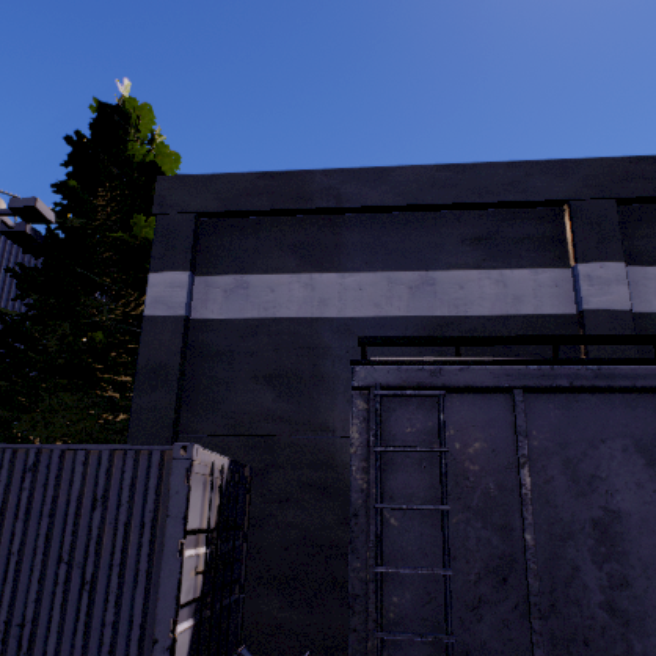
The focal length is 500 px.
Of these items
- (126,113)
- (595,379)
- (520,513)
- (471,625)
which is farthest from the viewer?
(126,113)

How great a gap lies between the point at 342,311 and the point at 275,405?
2.44m

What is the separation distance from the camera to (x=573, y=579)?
4081mm

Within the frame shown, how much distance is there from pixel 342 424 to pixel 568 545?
19.4ft

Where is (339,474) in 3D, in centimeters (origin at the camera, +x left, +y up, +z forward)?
(-23, -286, 948)

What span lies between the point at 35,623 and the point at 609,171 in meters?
12.5

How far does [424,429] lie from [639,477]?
1.90 m

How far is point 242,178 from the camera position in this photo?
11806mm

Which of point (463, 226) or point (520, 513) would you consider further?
point (463, 226)

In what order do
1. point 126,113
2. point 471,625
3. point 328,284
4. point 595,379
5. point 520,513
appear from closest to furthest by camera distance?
point 471,625 < point 520,513 < point 595,379 < point 328,284 < point 126,113

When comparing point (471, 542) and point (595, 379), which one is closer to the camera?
point (471, 542)

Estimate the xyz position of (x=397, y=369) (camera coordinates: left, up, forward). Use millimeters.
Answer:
(-669, -415, 4810)

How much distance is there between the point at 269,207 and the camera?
11.5m

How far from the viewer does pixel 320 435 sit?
978cm

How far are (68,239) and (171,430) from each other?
6431 mm

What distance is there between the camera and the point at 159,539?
4.88m

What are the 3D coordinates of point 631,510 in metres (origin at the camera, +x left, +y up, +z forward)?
(-2.63, -1.59, 4.24)

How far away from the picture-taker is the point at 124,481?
16.7 feet

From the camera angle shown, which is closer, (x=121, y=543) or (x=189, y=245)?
(x=121, y=543)

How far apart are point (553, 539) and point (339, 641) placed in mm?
5899

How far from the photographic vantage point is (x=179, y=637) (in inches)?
185

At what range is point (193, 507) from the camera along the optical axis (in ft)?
17.1

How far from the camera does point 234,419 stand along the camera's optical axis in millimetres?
10047
